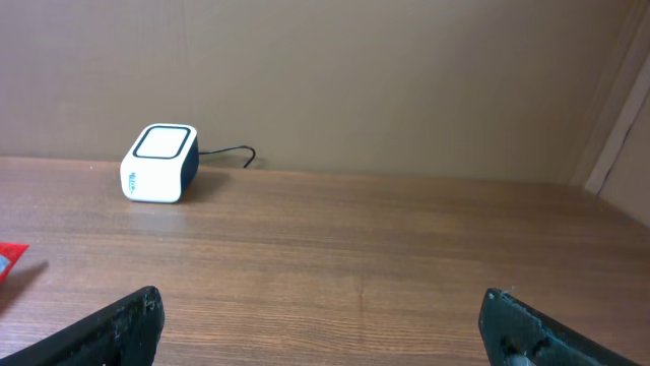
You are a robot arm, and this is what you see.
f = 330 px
**Question:** Is the tool tip left of the red packet at (x=16, y=250)? Write 1 for yes and 0 for no.
**Answer:** 0

**Question:** What's the along-axis gap between the gripper tips and the red packet at (x=16, y=250)? No need to be exact. Spell it out.
**Answer:** twenty-one centimetres

